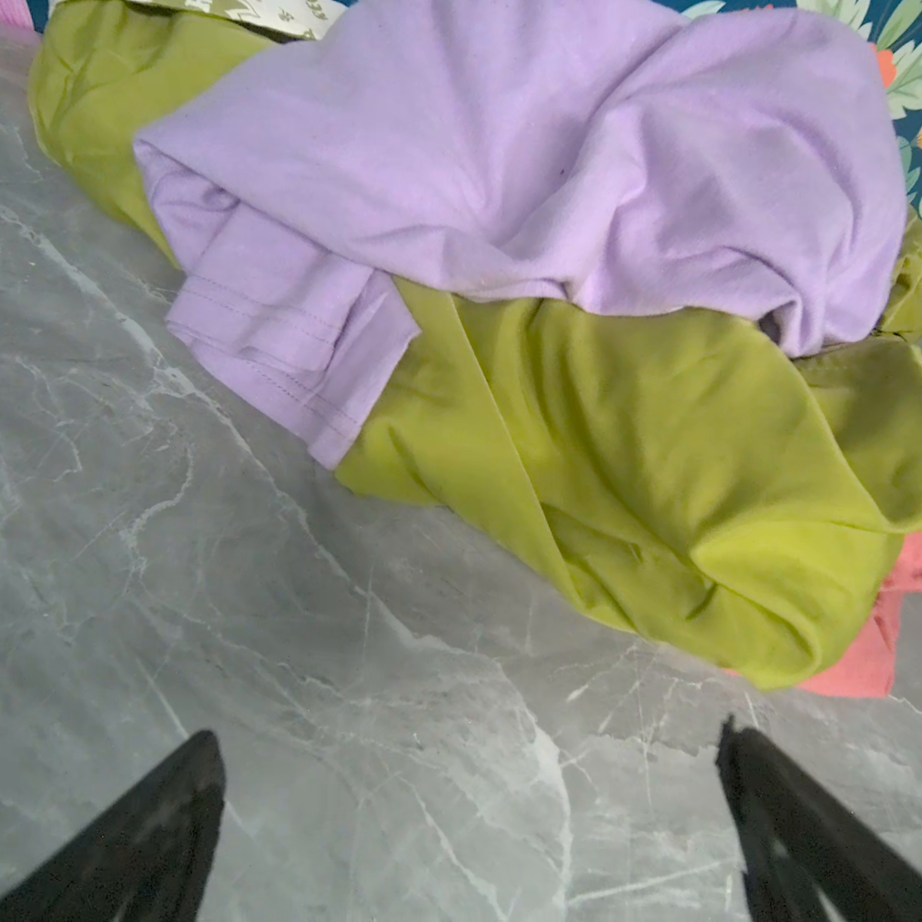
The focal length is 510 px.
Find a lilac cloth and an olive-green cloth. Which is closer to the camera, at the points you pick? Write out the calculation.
Lilac cloth: at (611, 155), depth: about 20.6 cm
Olive-green cloth: at (708, 482), depth: about 17.1 cm
Compare the depths: 17.1 < 20.6
Closer: olive-green cloth
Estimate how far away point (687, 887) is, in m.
0.196
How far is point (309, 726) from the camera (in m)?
0.188
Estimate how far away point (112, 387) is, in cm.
22.2
